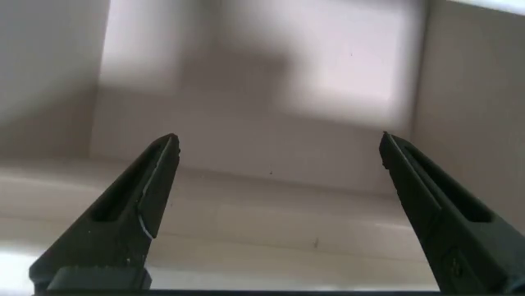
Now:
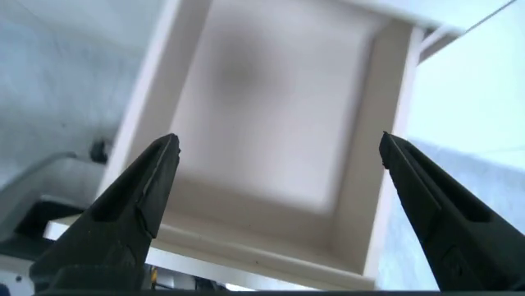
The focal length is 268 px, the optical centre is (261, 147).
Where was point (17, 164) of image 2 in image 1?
out of view
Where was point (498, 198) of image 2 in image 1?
out of view
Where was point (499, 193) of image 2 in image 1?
out of view
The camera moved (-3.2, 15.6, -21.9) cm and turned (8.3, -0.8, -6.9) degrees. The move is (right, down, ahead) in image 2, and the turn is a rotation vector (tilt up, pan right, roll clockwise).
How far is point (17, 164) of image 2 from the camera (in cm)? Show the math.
Same point in image 1: out of view, so can't triangulate
Depth: about 80.5 cm
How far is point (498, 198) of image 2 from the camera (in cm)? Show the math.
Same point in image 1: out of view, so can't triangulate
Depth: about 84.8 cm
